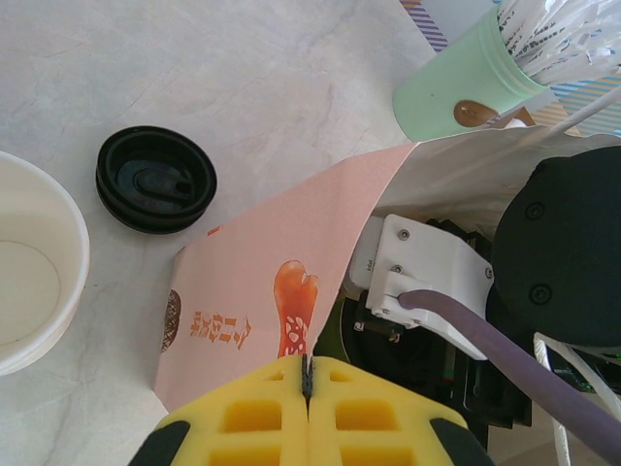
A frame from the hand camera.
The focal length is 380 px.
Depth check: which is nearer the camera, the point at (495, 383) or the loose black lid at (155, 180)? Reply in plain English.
Between the loose black lid at (155, 180) and the point at (495, 383), the nearer to the camera turns out to be the point at (495, 383).
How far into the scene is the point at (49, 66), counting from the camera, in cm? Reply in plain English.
The estimated depth of the point at (49, 66) from the camera is 31.1 centimetres.
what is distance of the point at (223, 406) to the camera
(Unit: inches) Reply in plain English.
The distance between the lens and the point at (223, 406) is 2.7 inches.
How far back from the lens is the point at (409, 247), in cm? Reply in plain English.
The camera sees the point at (409, 247) at a depth of 16.7 centimetres.
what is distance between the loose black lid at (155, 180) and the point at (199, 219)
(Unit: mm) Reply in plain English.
The loose black lid at (155, 180) and the point at (199, 219) sit about 52 millimetres from each other.
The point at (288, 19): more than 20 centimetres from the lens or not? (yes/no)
yes
